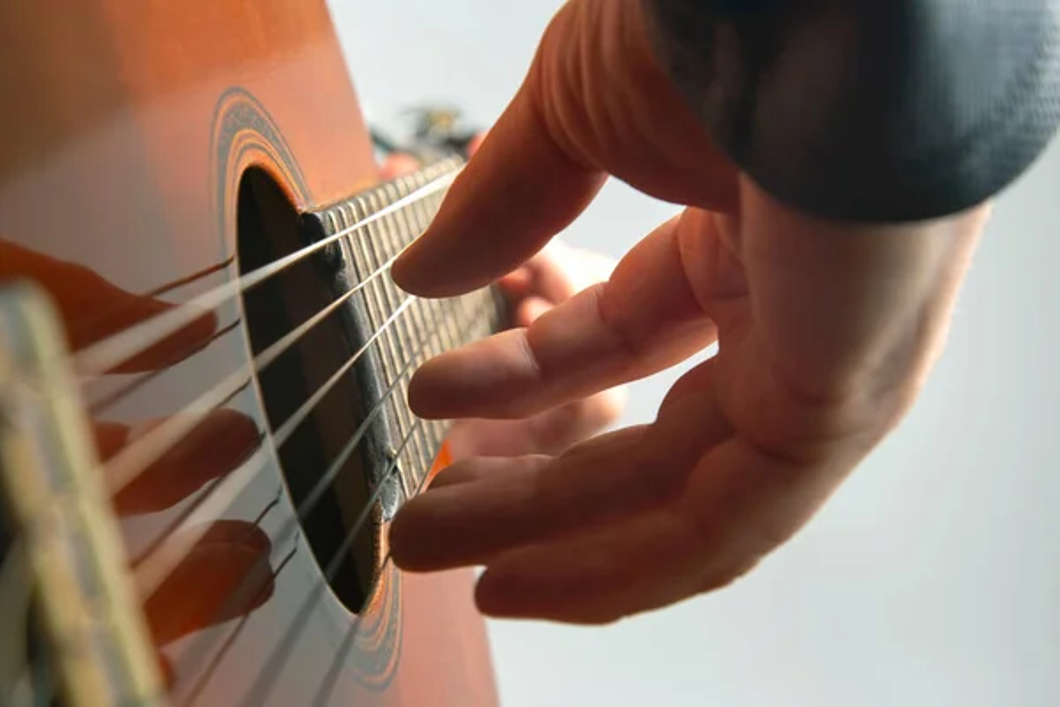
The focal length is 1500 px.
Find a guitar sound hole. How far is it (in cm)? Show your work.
Pixel: (304, 382)
Endpoints: (258, 170), (361, 608)
Size in pixels = √((361 - 258)² + (608 - 170)²) = 450 px
True size ≈ 9.9 cm
Distance = focal length · true size / size in pixels = 1500 · 9.9 / 450 = 33.0 cm
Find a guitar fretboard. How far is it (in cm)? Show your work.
Pixel: (400, 308)
Endpoints: (386, 184), (414, 492)
Size in pixels = √((414 - 386)² + (492 - 184)²) = 309 px
True size ≈ 7.2 cm
Distance = focal length · true size / size in pixels = 1500 · 7.2 / 309 = 35.0 cm
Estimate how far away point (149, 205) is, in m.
0.259
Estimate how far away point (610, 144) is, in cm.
23.3
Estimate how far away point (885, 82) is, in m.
0.192
